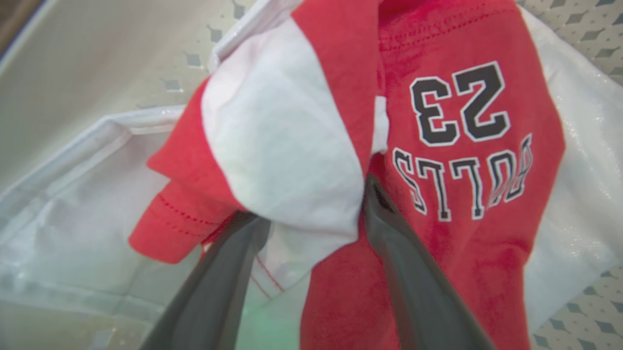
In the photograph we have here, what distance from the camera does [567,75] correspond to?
129 millimetres

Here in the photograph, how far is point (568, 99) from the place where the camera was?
0.420 ft

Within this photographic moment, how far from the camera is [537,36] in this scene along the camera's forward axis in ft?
0.43
